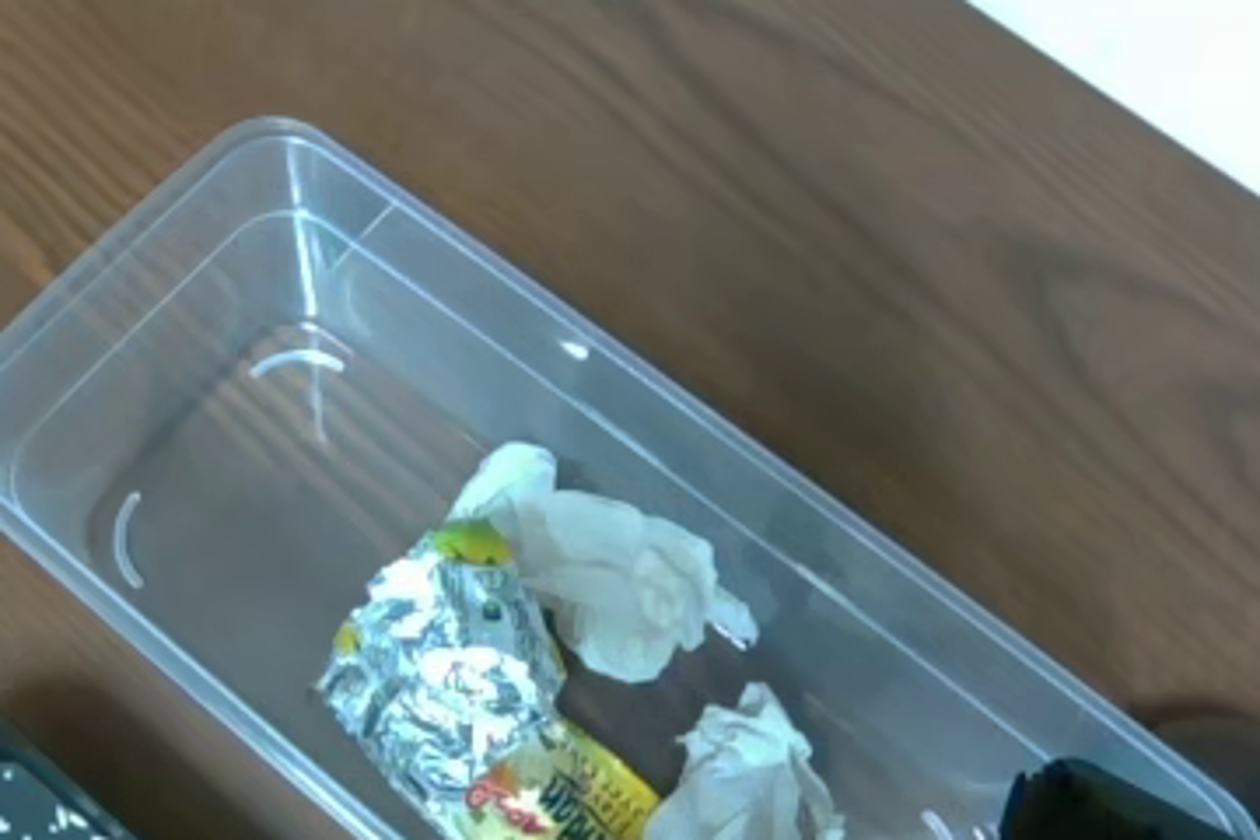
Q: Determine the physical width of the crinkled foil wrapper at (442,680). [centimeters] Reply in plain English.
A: Roughly 6.6 centimeters.
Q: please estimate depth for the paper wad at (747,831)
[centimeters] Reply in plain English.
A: Approximately 31.7 centimeters.
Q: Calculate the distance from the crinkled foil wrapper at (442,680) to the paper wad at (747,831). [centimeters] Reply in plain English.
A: Around 9.5 centimeters.
